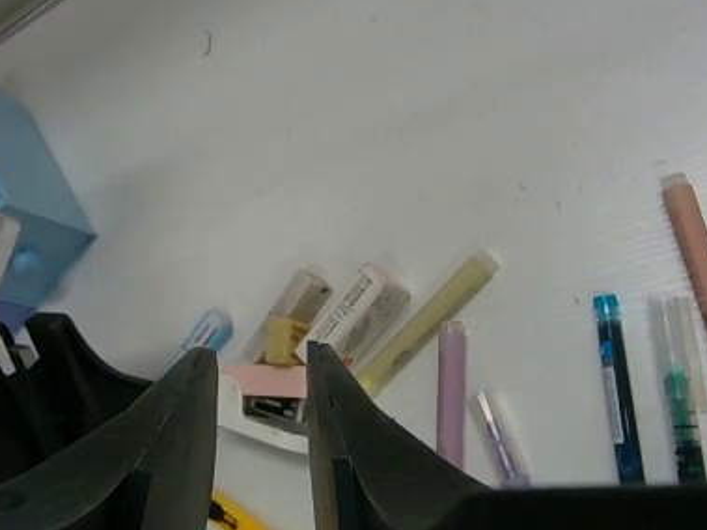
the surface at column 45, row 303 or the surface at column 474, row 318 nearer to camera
Should be the surface at column 474, row 318.
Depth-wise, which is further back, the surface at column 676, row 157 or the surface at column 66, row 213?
The surface at column 66, row 213, I'd say.
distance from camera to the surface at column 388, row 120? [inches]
Roughly 15.5 inches.
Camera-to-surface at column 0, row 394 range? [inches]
Looks like 11.8 inches.
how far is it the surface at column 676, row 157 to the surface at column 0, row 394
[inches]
They're about 11.8 inches apart.
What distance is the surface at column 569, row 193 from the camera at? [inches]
The depth is 13.1 inches.
